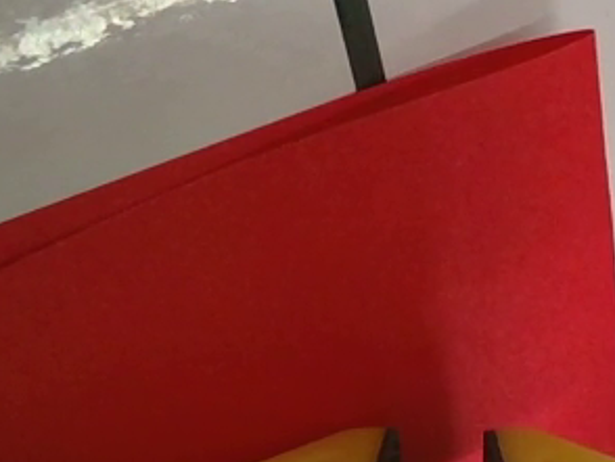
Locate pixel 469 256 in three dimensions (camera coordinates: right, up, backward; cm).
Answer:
(1.8, -0.3, -9.2)

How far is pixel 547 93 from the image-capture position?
0.305 ft

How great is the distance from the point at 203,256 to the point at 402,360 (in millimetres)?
27

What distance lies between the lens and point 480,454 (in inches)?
4.01

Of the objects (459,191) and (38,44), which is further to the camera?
(459,191)

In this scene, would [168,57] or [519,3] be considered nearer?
[168,57]

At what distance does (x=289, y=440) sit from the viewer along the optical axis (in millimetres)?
85

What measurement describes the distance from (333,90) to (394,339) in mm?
27

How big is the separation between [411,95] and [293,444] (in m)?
0.037

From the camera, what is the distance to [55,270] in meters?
0.070

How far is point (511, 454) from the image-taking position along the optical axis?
0.267ft

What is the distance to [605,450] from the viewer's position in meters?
0.115

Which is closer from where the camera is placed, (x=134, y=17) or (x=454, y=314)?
(x=134, y=17)

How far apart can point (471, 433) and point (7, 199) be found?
0.194ft

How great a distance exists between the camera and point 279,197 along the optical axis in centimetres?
7.9

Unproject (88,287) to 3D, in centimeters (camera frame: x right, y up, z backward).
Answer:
(-1.8, -0.4, -7.2)

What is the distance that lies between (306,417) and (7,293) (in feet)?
0.104

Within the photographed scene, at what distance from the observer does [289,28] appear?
0.079m

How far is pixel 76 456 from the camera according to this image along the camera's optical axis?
0.244 ft

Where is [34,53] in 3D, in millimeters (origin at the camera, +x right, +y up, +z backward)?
(-21, 14, -68)
